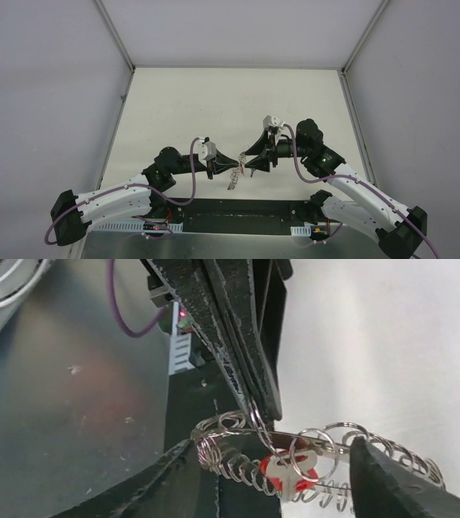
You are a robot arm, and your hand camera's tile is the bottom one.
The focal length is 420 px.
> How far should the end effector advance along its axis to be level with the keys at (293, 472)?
The keys at (293, 472) is 1.3 centimeters ahead.
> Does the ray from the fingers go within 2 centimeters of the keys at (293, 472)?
Nope.
